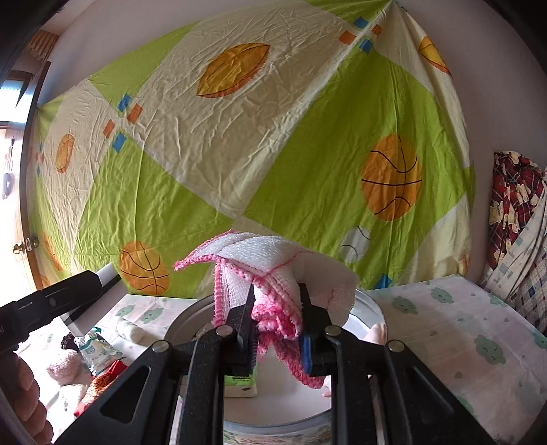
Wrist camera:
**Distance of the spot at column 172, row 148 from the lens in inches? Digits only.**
13.4

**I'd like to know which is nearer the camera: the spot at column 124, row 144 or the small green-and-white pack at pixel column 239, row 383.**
small green-and-white pack at pixel column 239, row 383

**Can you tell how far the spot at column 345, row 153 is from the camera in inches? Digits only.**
13.8

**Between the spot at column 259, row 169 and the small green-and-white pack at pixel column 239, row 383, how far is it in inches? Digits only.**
12.4

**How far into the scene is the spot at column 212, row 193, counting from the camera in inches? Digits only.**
14.3

